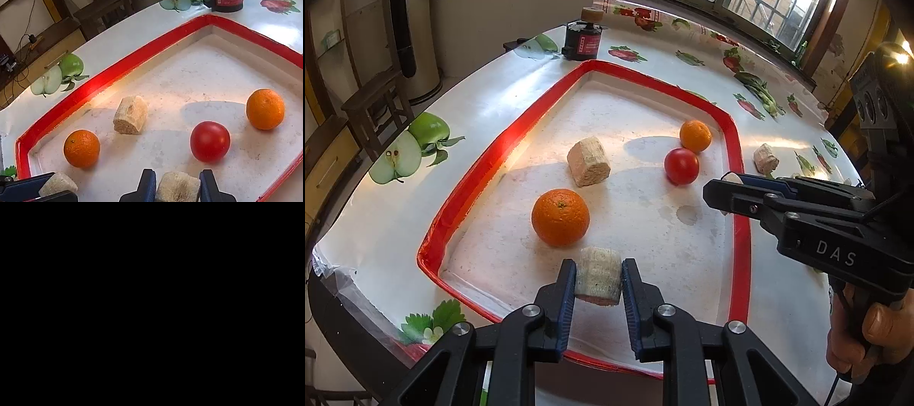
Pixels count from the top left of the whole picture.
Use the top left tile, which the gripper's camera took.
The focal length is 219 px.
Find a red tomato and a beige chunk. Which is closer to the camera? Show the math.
Red tomato: at (210, 142), depth ~ 16.1 cm
Beige chunk: at (131, 115), depth ~ 19.4 cm
Depths: 16.1 < 19.4
Closer: red tomato
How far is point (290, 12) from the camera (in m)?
0.30
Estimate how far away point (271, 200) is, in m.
0.15
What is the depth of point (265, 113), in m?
0.17
